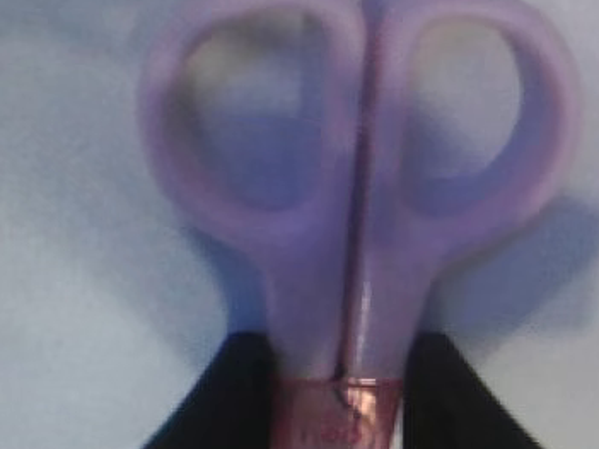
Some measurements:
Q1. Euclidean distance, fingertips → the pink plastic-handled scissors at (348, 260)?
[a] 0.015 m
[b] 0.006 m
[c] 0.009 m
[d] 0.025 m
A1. [d] 0.025 m

